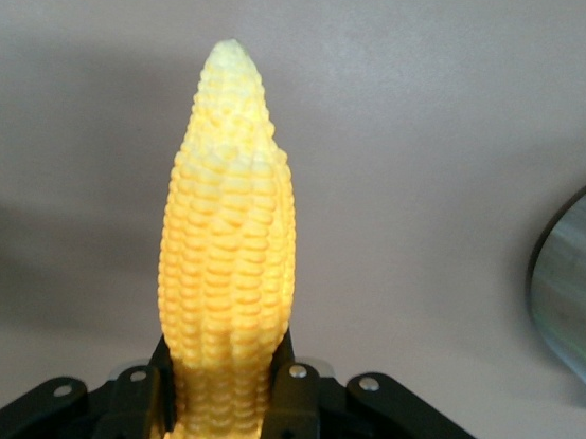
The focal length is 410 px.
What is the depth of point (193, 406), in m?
0.126
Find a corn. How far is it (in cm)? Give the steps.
Pixel: (228, 237)
Edge pixels: (162, 239), (294, 244)
Size in the image = √((294 − 162)² + (244 − 239)²) = 132 px
Real size ≈ 4.1 cm
Depth = focal length × real size / size in the image = 410 × 4.1 / 132 = 12.7 cm
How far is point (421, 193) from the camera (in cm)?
36.5
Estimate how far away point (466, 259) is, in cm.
38.4
